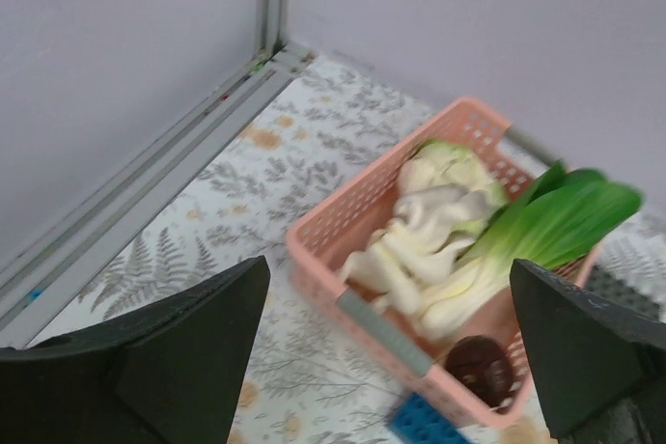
Q: Is the pink basket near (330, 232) left or right of the robot hand?
A: left
Q: How far must I push the gripper forward so the fingertips line up with the pink basket (inches)?
A: 6
